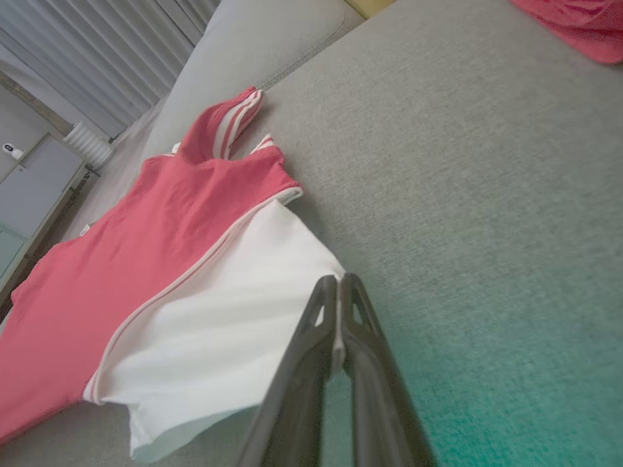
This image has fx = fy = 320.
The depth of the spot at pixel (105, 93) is 3.57 m.
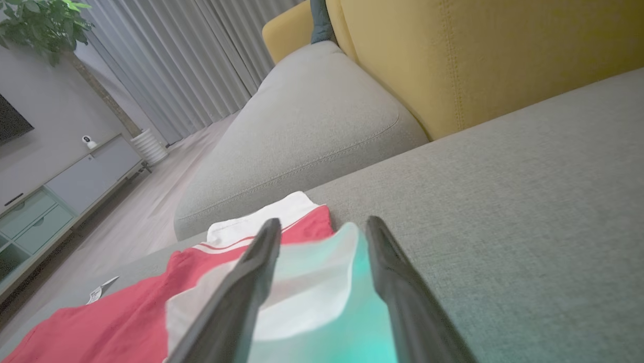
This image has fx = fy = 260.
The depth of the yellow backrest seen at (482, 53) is 0.34 m.
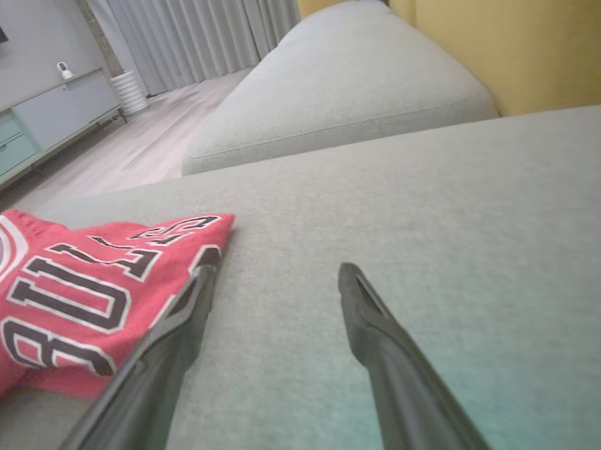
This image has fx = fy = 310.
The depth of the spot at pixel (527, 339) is 0.13 m.
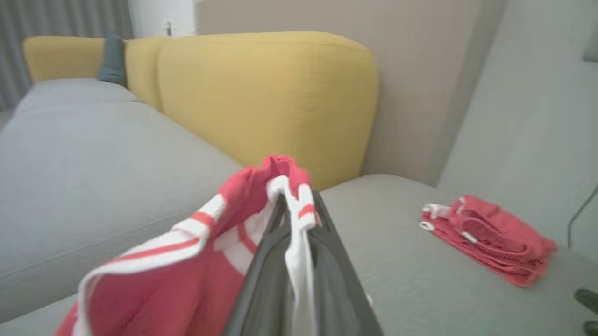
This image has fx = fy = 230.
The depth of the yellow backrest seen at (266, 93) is 0.54 m.
